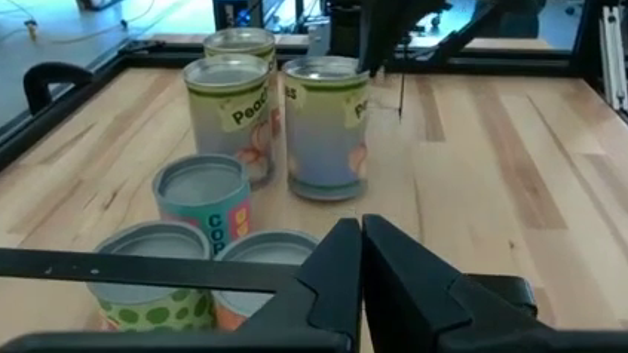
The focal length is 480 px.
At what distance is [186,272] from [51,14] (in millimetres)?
4413

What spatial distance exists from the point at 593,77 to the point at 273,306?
78.4cm

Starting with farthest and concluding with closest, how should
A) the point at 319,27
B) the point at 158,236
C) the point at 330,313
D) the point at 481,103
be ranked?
the point at 319,27
the point at 481,103
the point at 158,236
the point at 330,313

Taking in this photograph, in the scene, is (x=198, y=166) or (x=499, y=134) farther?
(x=499, y=134)

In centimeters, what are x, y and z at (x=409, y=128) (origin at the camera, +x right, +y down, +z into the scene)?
(11.8, -6.0, 59.6)

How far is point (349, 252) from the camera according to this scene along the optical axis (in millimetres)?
85

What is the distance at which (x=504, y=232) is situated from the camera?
0.431 m

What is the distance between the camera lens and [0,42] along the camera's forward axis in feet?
10.757

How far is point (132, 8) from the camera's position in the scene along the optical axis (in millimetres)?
3860

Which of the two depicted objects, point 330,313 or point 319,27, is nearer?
point 330,313

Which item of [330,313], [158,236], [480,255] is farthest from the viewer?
[480,255]

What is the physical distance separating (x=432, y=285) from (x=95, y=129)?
1.991 ft

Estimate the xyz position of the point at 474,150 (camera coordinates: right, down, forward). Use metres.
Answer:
(0.183, -0.030, 0.549)

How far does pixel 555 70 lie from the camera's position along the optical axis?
2.382 ft

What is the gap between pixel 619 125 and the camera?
597mm

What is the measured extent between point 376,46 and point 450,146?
242 millimetres

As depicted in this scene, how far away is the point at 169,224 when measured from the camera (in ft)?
0.928

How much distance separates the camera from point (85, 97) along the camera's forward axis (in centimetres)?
67.1

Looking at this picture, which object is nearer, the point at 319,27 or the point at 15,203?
the point at 15,203

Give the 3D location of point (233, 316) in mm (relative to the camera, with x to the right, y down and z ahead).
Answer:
(-38, 67, 232)

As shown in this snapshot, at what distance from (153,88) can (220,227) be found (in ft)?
1.518

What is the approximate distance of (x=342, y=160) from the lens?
0.385 m

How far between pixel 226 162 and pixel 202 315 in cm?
12.1
